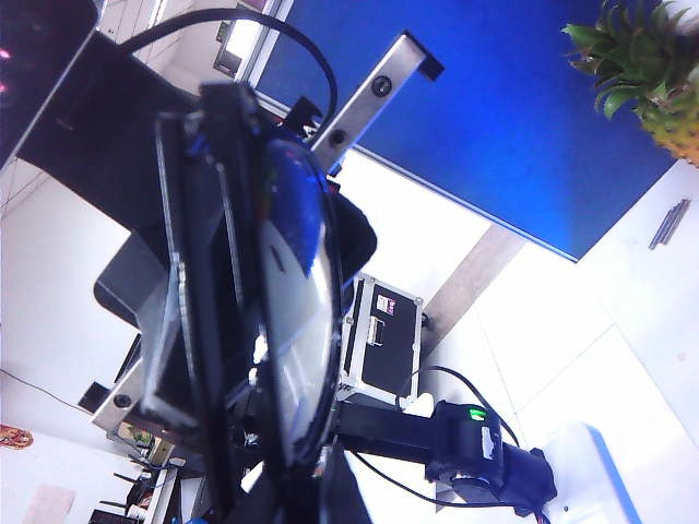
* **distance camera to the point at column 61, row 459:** 2.596 m
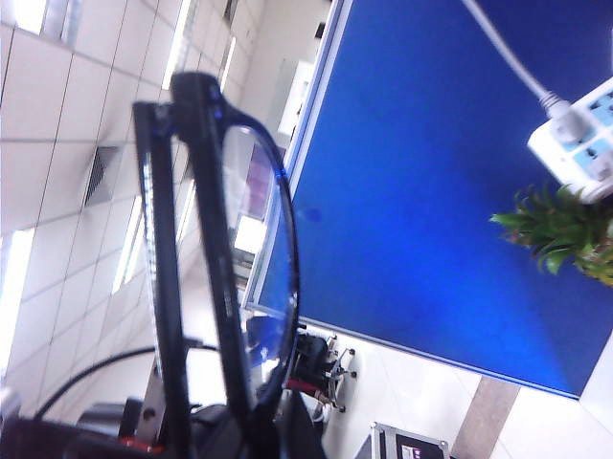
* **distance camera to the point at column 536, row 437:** 1.811 m
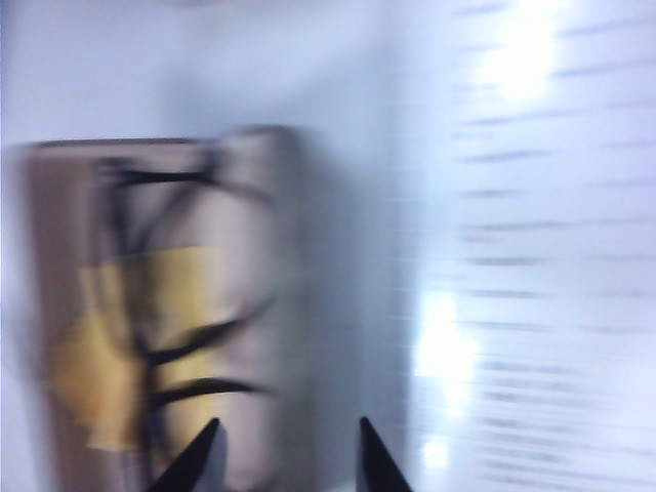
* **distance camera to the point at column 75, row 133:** 0.200 m
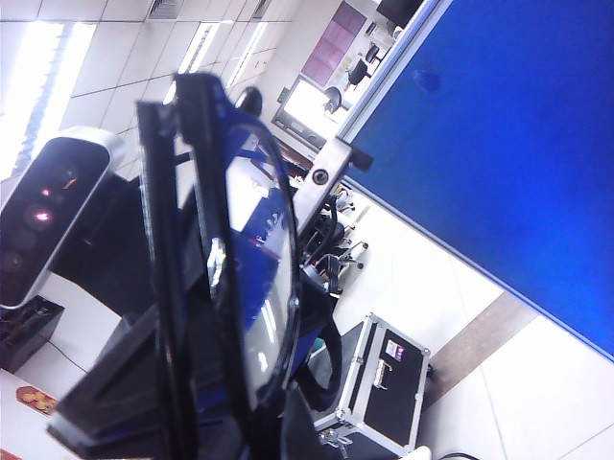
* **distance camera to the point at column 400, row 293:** 3.733 m
